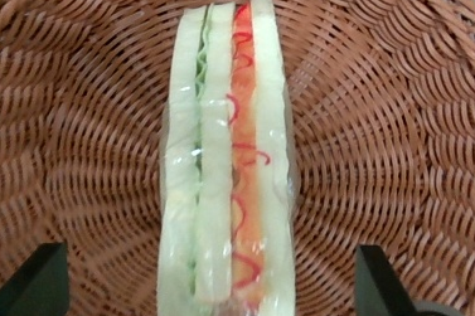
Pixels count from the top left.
> how far left or right do the fingers have to go to be in line with the round reddish-brown wicker basket at [415, 145]
Answer in cm. Answer in a sentence.
With respect to the gripper tips, the lateral displacement of the round reddish-brown wicker basket at [415, 145] is 10.3 cm right.
> remaining end effector advance to the round reddish-brown wicker basket at [415, 145]? Answer in cm. Answer in a sentence.
The approach-axis offset between the TCP and the round reddish-brown wicker basket at [415, 145] is 10.9 cm.
> Give the up/down error between the gripper's forward axis and the round reddish-brown wicker basket at [415, 145], measured in the wrist camera view. Answer in cm. Answer in a sentence.
In the gripper frame, the vertical correction needed to align with the round reddish-brown wicker basket at [415, 145] is 0.7 cm up.
